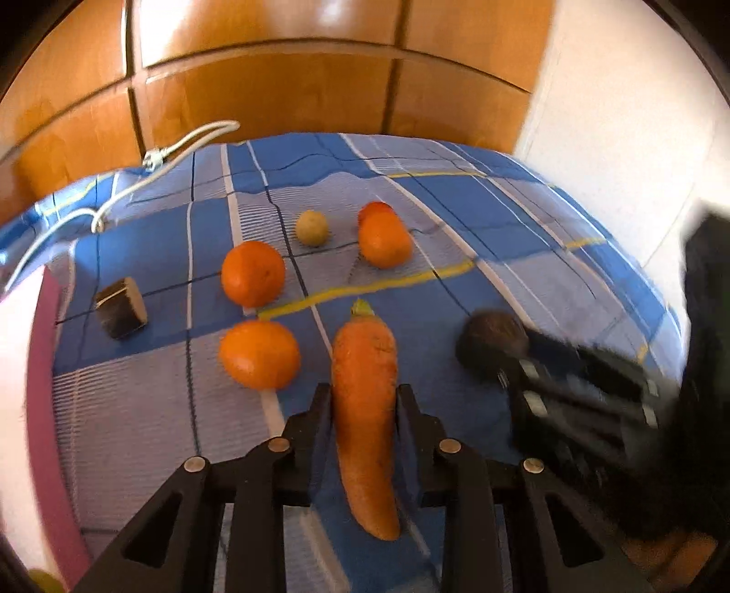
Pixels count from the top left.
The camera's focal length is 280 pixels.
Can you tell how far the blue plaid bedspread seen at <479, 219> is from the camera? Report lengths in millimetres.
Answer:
Estimated at 259 millimetres.
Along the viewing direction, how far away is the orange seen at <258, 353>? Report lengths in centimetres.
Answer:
Its depth is about 11.4 centimetres.
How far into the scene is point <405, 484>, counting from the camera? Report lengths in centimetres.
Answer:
Approximately 10.7 centimetres.
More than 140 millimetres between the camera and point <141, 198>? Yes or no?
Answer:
Yes
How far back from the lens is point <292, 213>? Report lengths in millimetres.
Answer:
Maybe 219 millimetres.
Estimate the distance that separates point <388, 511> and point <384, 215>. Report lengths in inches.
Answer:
approx 6.9 inches
